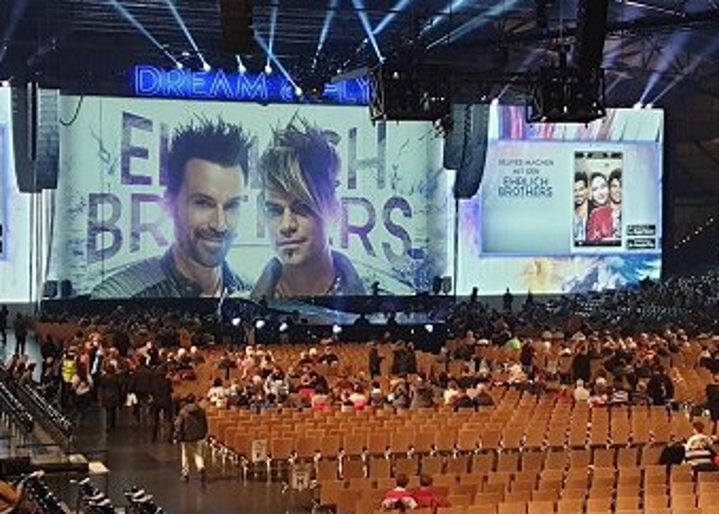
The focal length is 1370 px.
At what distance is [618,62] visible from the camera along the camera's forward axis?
46.5m

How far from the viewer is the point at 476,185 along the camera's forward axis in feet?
134

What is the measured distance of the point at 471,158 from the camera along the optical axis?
40.5m

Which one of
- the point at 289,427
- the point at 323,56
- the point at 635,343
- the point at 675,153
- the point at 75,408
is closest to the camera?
the point at 289,427

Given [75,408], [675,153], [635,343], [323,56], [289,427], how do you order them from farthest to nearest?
[675,153]
[323,56]
[635,343]
[75,408]
[289,427]

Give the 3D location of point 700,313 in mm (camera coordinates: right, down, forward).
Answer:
(10058, 1653, 40009)

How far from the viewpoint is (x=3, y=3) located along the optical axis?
119 ft

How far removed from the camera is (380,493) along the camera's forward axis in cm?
1466

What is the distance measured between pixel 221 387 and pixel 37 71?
1780 cm

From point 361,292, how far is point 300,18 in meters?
8.10

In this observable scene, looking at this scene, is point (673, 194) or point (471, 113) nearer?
point (471, 113)

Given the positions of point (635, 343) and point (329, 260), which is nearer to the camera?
point (635, 343)

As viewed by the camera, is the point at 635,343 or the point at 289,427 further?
the point at 635,343

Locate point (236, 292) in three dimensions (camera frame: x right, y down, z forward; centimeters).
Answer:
(-346, 99, 3884)

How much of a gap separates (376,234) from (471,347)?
37.8 ft

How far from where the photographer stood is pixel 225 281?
3877 cm

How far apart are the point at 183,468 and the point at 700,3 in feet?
89.1

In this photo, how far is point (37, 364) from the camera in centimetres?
2982

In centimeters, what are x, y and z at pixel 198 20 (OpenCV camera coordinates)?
(-456, -670, 3935)

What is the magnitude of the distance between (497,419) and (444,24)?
2180 cm

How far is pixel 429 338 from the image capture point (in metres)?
35.8

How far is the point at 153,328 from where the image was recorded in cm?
3105

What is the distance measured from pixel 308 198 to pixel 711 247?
17319mm
